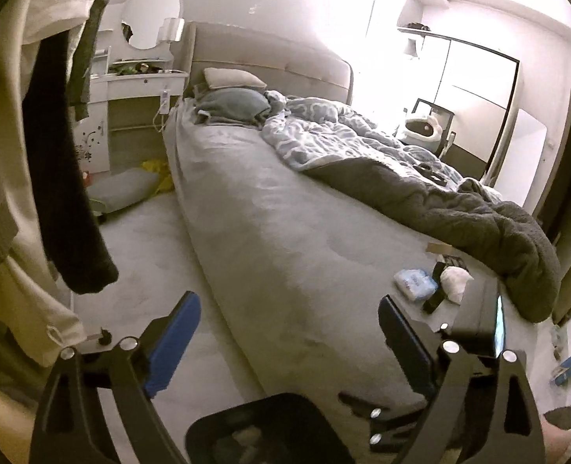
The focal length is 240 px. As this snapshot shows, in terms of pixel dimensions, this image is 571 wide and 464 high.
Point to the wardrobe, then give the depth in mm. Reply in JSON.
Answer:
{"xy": [474, 99], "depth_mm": 1469}

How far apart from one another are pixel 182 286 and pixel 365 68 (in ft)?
8.547

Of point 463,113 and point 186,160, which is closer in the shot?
point 186,160

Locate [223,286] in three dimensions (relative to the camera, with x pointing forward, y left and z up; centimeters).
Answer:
(58.6, 15.6, -13.9)

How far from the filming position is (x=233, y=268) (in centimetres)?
52.4

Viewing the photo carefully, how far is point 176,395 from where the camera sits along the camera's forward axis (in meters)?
0.476

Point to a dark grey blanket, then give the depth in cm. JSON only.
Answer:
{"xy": [466, 220], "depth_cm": 46.2}

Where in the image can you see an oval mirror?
[153, 14]

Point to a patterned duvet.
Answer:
(329, 134)

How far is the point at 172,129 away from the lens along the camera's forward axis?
113.0 cm

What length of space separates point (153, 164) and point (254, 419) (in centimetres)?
145.7

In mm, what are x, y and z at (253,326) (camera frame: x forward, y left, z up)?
(454, 63, -189)

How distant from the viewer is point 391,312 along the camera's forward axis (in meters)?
0.098

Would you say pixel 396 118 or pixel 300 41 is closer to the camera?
pixel 300 41

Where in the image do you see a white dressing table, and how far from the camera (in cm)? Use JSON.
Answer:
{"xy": [141, 83], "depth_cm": 99.4}

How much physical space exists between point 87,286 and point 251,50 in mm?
1699

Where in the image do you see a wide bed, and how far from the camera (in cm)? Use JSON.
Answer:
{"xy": [274, 220], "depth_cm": 46.7}

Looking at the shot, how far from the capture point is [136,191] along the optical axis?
1.064m

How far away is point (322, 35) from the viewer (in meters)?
1.617

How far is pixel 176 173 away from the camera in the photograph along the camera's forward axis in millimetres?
1014

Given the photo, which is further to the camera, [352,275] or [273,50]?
[273,50]

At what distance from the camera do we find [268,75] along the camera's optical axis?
1.475 m

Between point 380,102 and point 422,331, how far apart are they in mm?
2852
